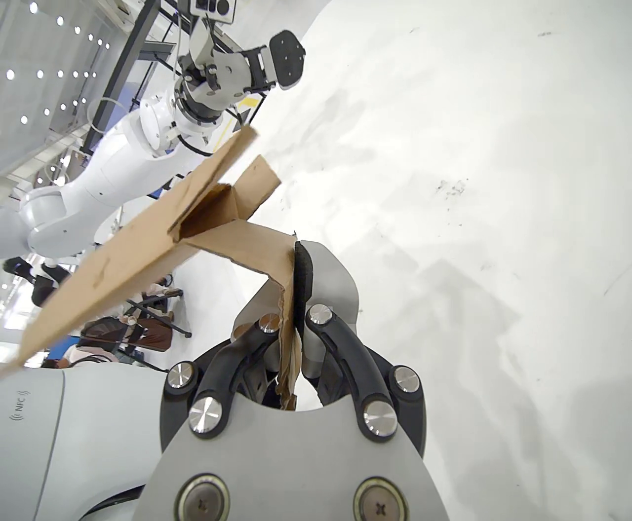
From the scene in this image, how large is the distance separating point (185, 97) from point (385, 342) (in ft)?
1.237

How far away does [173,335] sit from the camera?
79.02 inches

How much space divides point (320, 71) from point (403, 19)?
179 mm

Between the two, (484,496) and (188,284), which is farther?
(188,284)

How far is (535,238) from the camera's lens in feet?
0.507

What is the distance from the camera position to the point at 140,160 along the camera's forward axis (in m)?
0.380

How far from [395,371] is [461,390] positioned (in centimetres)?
13.2

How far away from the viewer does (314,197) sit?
0.353m

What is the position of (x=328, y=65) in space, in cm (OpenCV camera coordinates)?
(5.2, -37.1, 44.6)

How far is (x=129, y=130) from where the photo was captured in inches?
14.35

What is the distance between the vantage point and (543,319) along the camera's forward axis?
0.459ft

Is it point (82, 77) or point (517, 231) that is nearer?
point (517, 231)

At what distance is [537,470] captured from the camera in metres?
0.119

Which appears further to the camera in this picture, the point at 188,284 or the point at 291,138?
the point at 188,284

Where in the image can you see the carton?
[148, 246]

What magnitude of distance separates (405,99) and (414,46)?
0.298 ft

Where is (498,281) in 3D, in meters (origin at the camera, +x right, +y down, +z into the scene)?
(0.141, 0.018, 0.164)

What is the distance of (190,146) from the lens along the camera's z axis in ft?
1.212
